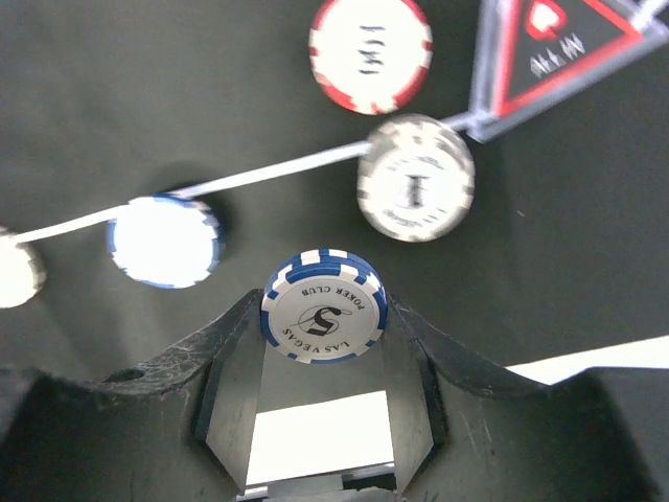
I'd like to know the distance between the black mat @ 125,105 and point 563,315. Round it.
0.22m
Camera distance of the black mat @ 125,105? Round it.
0.16m
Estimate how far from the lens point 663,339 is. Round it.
0.21m
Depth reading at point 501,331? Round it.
0.21m
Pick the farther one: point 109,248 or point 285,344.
Point 109,248
